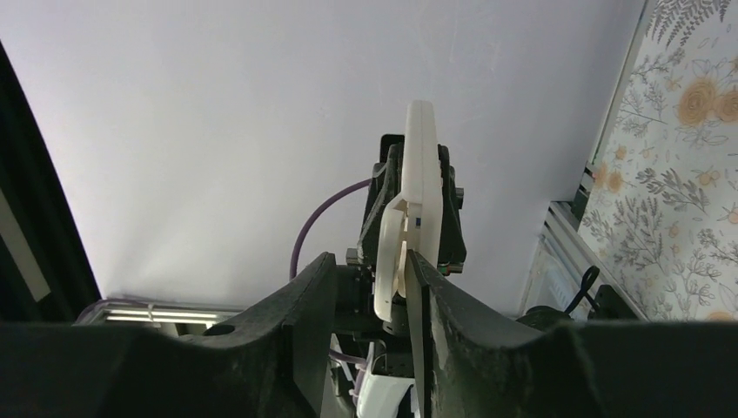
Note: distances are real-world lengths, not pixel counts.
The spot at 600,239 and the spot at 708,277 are 177 mm apart.
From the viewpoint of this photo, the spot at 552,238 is 664 mm away.
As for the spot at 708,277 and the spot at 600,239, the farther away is the spot at 600,239.
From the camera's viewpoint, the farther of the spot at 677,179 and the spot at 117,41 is the spot at 117,41.
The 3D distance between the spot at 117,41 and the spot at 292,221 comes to 395 mm.
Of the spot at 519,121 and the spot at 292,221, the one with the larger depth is the spot at 292,221.
